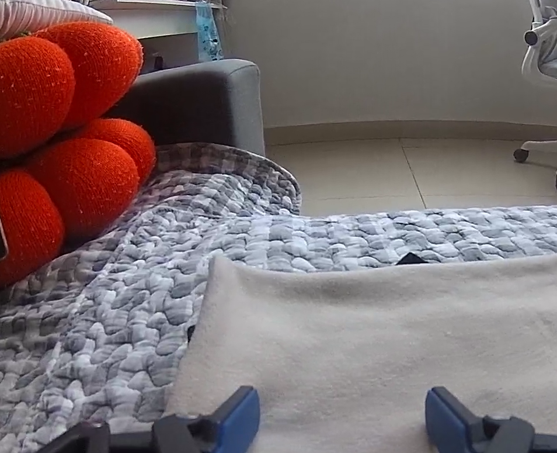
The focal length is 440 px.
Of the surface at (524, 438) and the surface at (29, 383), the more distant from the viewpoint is the surface at (29, 383).
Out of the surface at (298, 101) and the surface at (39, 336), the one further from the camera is the surface at (298, 101).
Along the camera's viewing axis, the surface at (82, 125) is 478mm out.
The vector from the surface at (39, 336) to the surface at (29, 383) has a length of 44mm.
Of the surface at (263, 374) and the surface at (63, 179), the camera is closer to the surface at (263, 374).
